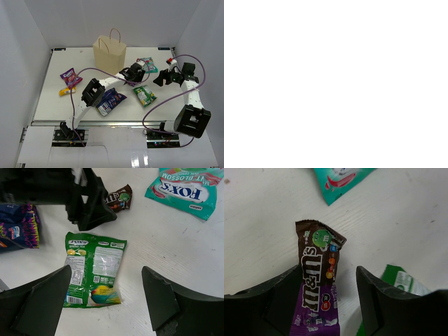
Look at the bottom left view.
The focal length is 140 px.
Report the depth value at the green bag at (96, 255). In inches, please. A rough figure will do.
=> 11 inches.
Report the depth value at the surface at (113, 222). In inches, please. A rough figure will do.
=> 13 inches.
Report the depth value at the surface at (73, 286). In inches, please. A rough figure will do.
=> 11 inches.
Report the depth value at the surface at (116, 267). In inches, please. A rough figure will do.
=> 11 inches.
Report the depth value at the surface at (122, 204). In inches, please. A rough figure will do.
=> 12 inches.
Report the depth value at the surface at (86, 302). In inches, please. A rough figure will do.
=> 11 inches.
